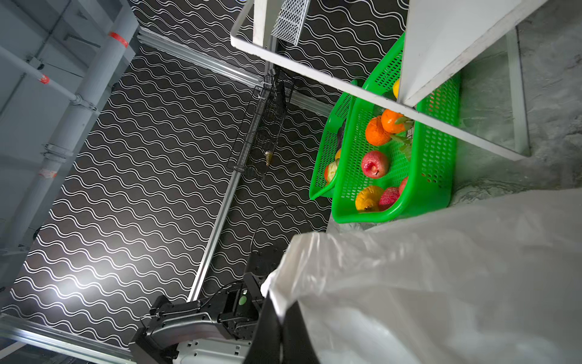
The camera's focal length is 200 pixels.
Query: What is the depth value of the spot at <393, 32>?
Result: roughly 0.515 m
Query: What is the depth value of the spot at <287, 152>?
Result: roughly 0.848 m
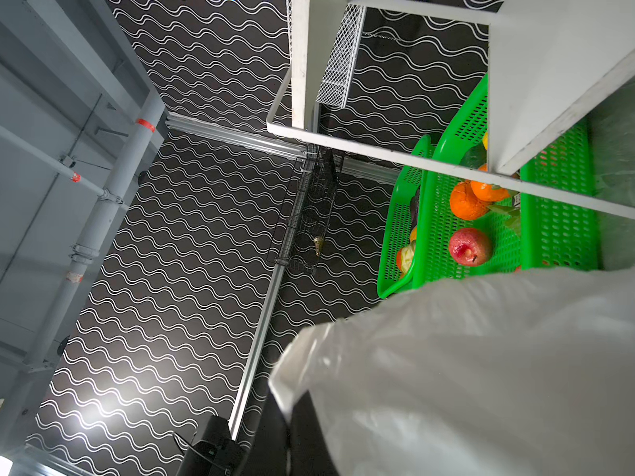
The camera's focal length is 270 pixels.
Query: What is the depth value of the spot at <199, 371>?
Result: roughly 0.727 m
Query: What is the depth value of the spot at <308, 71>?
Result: roughly 0.191 m
